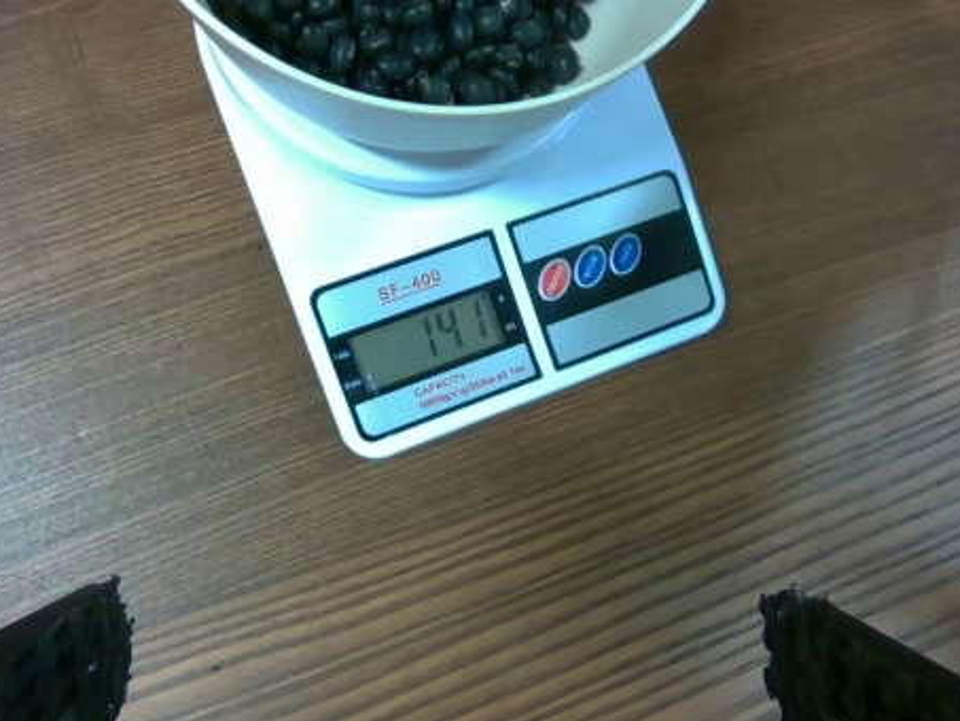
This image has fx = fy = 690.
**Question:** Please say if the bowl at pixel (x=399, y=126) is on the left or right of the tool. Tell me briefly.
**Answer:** Confirmed: left.

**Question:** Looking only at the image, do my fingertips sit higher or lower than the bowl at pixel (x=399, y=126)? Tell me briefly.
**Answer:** The fingertips are lower in the image.

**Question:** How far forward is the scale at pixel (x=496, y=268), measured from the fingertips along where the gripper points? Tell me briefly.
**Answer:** 165mm in the pointing direction.

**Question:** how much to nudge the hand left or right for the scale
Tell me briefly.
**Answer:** Around 12mm right.

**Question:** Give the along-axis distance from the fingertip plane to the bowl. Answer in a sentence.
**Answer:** That'd be 114mm.

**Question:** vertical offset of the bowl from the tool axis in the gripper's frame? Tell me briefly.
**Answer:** Target offset 54mm up.

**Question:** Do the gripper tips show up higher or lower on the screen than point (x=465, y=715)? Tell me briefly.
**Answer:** The gripper tips are higher in the image.

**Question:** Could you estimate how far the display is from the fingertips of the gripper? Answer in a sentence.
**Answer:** The display is 152mm away.

